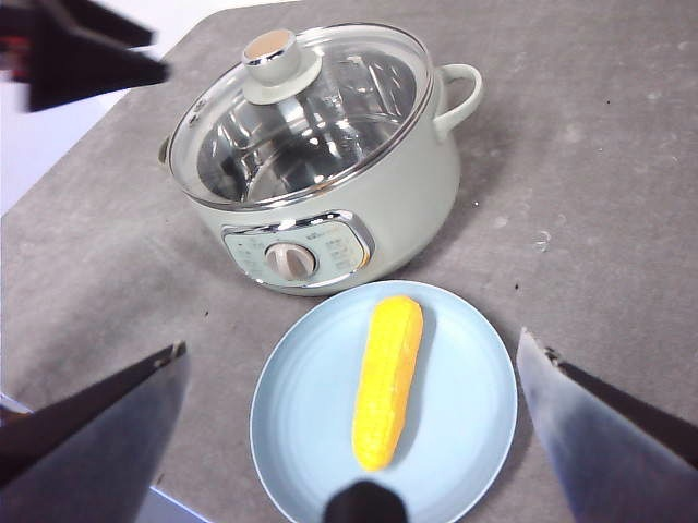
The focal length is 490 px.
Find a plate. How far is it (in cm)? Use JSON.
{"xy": [458, 402], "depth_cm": 35.6}
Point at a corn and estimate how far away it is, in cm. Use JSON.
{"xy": [389, 375], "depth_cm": 35.2}
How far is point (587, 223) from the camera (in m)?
0.418
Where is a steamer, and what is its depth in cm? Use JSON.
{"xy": [404, 196], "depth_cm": 38.1}
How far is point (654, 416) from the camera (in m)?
0.093
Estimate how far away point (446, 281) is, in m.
0.429
